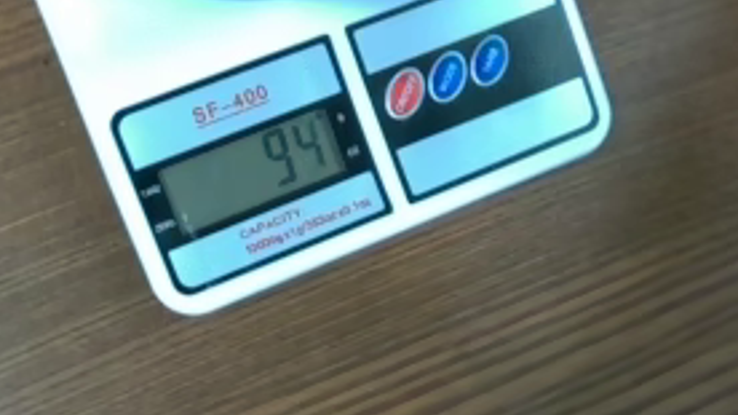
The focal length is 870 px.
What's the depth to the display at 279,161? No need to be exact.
about 25 centimetres

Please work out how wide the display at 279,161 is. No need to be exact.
about 2 centimetres

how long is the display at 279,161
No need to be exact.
about 5 centimetres

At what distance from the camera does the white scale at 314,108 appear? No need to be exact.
about 25 centimetres

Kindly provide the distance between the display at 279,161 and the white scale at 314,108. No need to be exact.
about 2 centimetres

